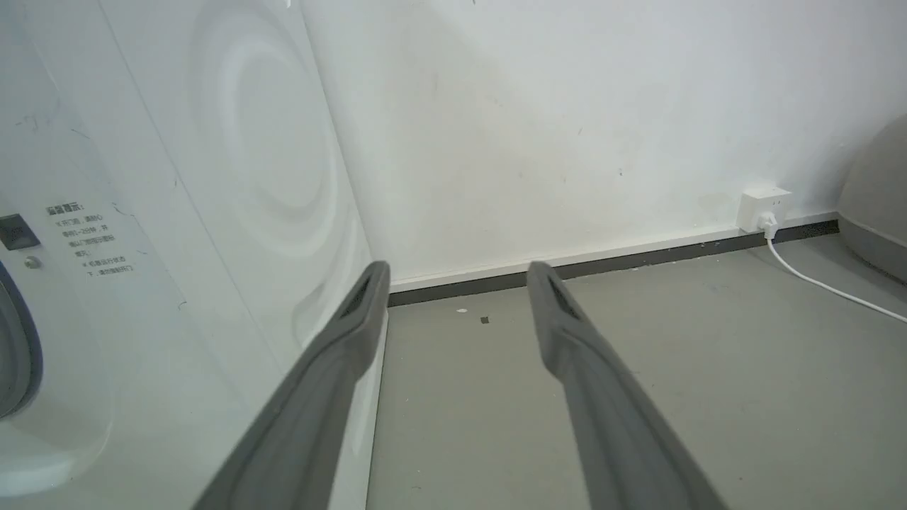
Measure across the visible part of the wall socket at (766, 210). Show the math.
Real span ≈ 10.1 cm
Edges: (739, 205), (785, 214)
Span in the image = √((785 - 739)² + (214 - 205)²) = 47 px
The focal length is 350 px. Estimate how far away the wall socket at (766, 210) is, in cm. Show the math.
Distance = focal length × real span / span in the image = 350 × 10.1 / 47 = 75.2 cm
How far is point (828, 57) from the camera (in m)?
0.666
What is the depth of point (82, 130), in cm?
16.7
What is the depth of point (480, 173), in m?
0.720
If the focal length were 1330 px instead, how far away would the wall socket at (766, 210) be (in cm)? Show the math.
Distance = focal length × real span / span in the image = 1330 × 10.1 / 47 = 285.8 cm
